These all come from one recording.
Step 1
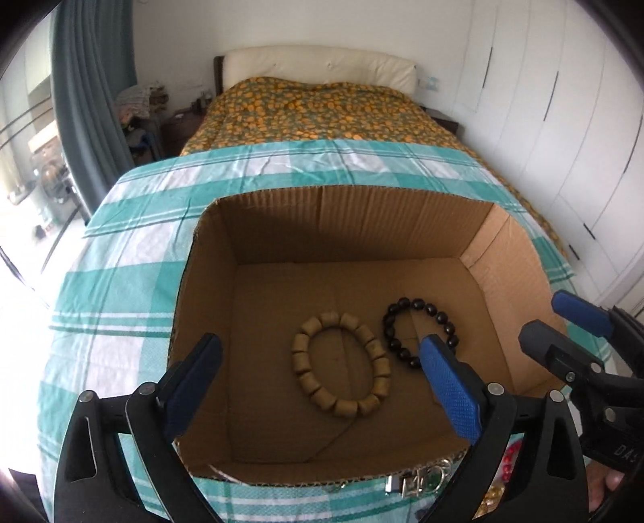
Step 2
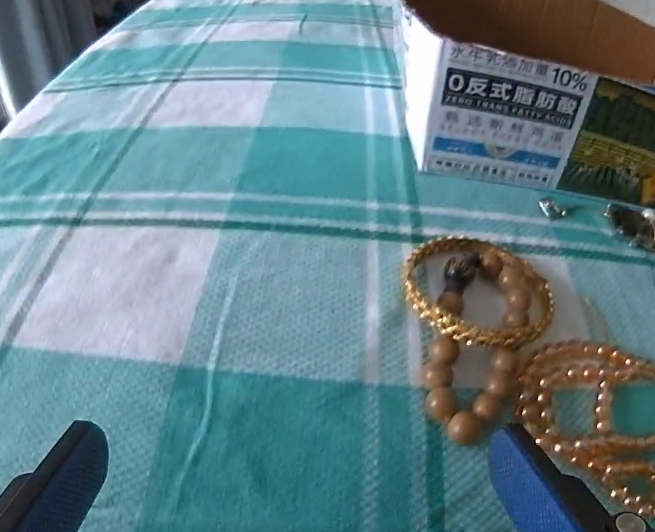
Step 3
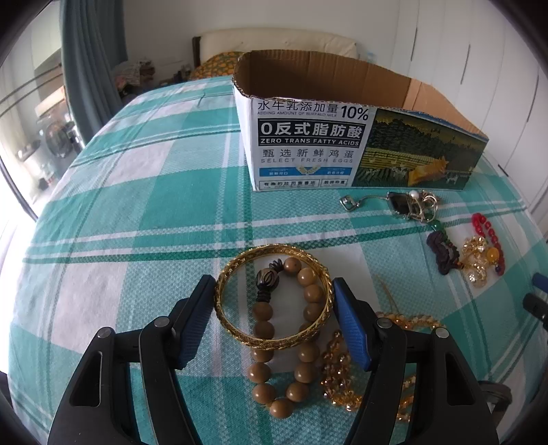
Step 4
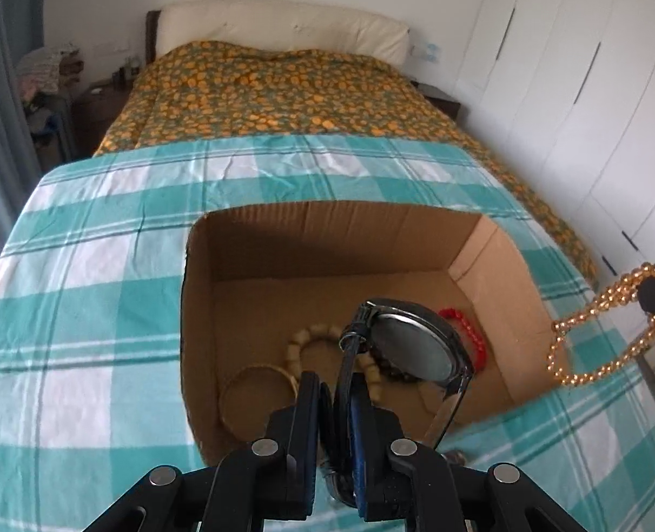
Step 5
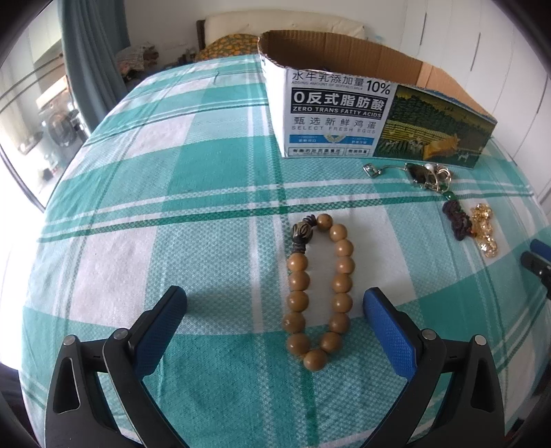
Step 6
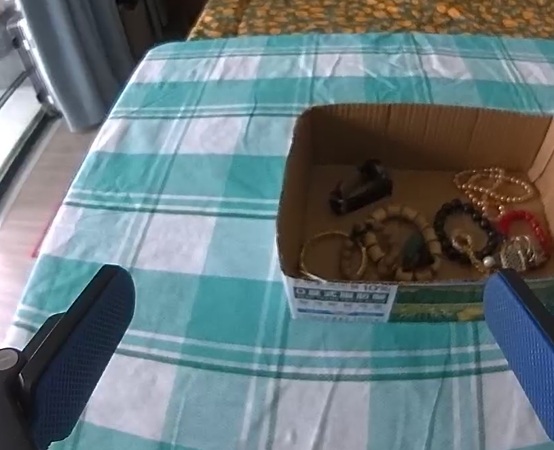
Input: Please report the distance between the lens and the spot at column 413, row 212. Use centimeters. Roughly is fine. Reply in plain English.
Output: Looks like 42 cm.
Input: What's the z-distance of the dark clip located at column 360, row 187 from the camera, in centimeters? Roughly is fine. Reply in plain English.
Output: It's 43 cm away.
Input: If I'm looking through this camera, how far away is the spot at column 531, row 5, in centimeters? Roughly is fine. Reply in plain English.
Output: About 133 cm.
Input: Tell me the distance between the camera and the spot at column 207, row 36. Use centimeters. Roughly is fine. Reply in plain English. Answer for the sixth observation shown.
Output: It's about 129 cm away.
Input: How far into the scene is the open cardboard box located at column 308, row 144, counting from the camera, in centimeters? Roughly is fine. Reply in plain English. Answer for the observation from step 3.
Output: Depth: 14 cm.
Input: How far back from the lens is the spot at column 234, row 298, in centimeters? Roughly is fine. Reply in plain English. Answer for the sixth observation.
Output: 41 cm or so.
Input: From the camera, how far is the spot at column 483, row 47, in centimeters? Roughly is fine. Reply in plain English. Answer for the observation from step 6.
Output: Its depth is about 65 cm.
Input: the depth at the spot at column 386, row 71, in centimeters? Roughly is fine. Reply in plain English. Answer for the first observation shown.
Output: Roughly 161 cm.
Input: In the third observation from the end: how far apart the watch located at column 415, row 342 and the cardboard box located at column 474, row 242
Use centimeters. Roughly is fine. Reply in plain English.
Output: It's about 27 cm.
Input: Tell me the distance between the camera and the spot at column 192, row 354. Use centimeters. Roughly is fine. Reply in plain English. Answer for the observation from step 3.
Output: I'd say 7 cm.
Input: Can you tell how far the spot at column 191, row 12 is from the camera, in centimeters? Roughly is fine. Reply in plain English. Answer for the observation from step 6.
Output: That's 225 cm.
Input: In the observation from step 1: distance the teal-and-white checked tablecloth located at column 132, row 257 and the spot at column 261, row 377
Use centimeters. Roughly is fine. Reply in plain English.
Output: Estimated: 24 cm.
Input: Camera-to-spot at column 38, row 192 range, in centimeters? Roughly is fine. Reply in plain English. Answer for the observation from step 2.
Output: I'd say 23 cm.
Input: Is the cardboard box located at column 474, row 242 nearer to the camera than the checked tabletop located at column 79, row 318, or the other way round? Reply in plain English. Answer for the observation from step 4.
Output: The checked tabletop is closest.
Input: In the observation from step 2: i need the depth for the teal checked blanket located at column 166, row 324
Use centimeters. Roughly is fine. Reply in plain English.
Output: It's roughly 17 cm from the lens.
